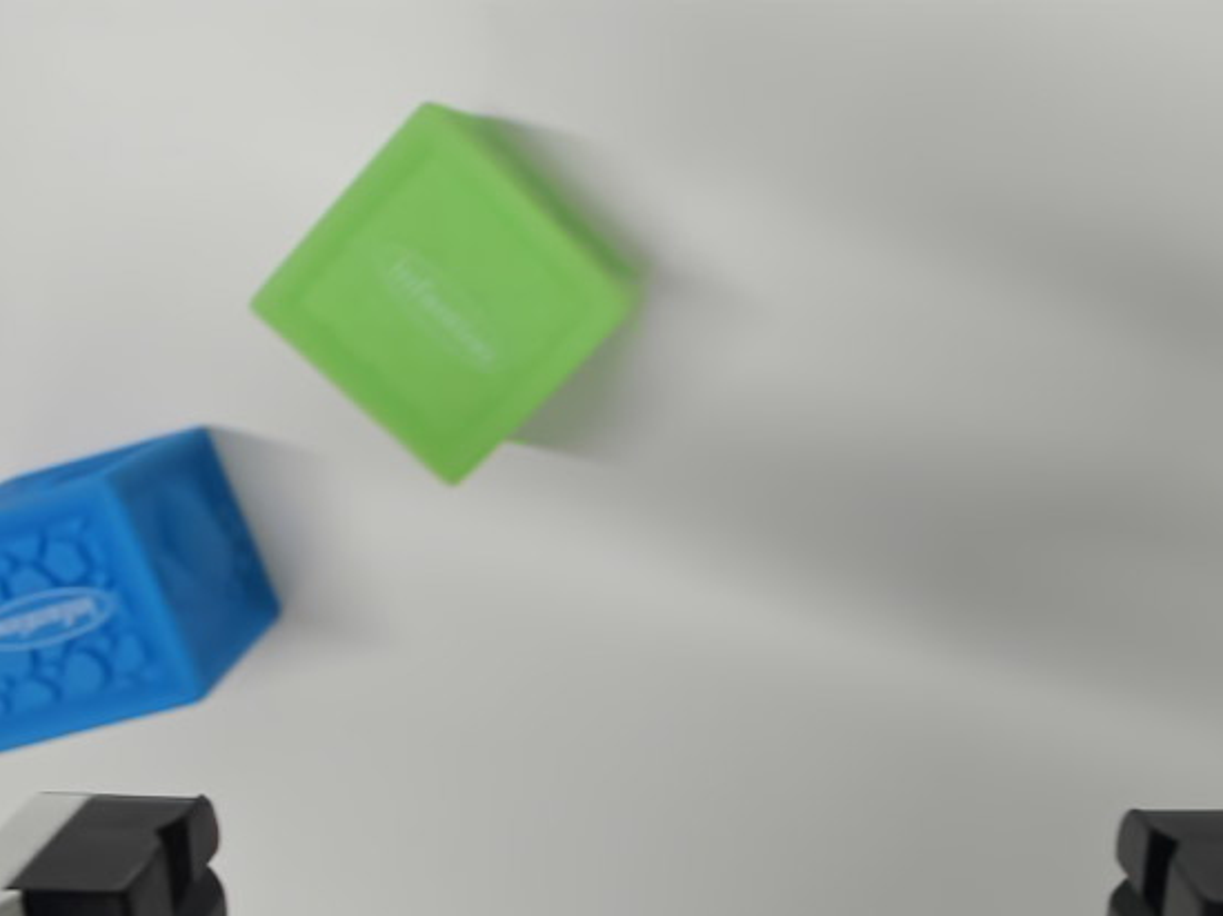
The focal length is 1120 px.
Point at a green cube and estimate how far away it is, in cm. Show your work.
Position in the image: (448, 294)
Edge pixels: (345, 194), (558, 386)
Size in pixels = √((558 − 345)² + (386 − 194)²) = 287 px
True size ≈ 5.4 cm
Distance = focal length × true size ÷ size in pixels = 1120 × 5.4 ÷ 287 = 21.1 cm
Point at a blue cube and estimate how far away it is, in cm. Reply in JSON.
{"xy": [118, 590], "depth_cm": 24.0}
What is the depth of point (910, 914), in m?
0.322
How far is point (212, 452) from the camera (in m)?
0.281
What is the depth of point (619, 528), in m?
0.288
